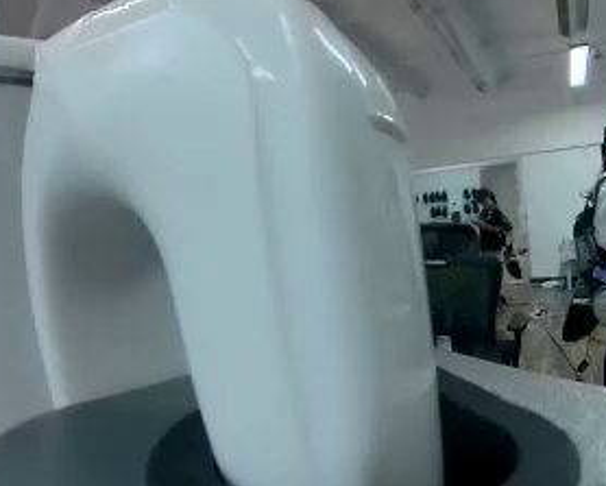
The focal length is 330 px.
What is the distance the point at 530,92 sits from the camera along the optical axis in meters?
3.844

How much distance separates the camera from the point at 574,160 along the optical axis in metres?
3.696

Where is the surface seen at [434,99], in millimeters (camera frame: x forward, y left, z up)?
(4702, -2117, 2314)

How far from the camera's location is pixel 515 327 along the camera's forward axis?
4.448 feet

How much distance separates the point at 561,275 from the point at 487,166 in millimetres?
2060

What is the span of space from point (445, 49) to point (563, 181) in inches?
106.92

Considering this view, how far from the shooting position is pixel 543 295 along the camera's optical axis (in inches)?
151.30

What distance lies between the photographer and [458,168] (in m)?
4.710

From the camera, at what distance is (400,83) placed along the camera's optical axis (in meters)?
4.378

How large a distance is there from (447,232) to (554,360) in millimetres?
2036

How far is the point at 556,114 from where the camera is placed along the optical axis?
3.704 meters

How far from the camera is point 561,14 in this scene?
169.3cm

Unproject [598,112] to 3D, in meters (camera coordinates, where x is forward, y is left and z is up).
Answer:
(3.350, -4.256, 1.755)

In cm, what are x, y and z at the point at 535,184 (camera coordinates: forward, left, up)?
(410.9, -344.4, 77.7)

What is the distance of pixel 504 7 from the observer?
2392mm

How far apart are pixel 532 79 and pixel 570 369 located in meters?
4.145
